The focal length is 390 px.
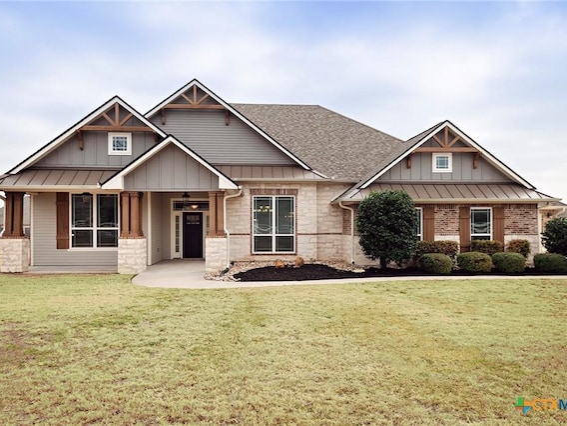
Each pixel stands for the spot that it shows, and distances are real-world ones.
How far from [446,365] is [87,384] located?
4.49 meters

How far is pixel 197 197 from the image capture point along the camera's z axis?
1726 cm

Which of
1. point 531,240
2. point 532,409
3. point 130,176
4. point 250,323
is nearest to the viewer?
point 532,409

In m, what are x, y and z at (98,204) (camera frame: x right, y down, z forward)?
(-7.35, -0.34, 15.21)

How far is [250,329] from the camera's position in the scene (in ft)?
22.2

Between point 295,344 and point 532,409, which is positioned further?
point 295,344

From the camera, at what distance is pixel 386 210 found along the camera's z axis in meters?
13.7

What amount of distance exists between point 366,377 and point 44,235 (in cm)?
1493

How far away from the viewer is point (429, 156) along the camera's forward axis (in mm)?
16299

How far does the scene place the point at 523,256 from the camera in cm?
1507

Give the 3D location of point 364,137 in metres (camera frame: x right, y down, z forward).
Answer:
(4.21, -3.91, 20.00)

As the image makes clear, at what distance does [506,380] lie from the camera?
15.3 ft

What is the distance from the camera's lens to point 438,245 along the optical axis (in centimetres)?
1501

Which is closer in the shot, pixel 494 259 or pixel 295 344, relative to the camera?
pixel 295 344

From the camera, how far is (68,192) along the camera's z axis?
1498 cm

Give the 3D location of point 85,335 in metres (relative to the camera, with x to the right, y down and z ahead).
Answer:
(-3.28, 2.03, 6.35)

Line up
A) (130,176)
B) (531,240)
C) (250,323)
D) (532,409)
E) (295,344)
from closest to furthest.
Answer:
(532,409), (295,344), (250,323), (130,176), (531,240)

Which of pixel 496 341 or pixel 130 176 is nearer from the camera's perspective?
pixel 496 341

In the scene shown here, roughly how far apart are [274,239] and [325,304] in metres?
7.51

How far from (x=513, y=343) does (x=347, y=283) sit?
5932 millimetres

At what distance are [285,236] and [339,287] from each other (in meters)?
5.42

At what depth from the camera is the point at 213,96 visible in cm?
1650

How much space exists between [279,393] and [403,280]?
901cm
